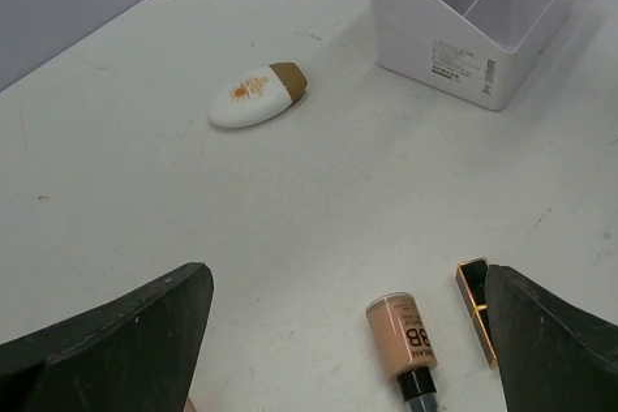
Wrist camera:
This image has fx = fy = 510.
[request] After spinning the image a full circle, would the brown bottle near [407, 356] lie left or right of centre?
[reply] right
[request] What sign is the brown bottle near [407, 356]'s horizontal offset from centre if leftward counts as positive, negative or positive?
[reply] negative
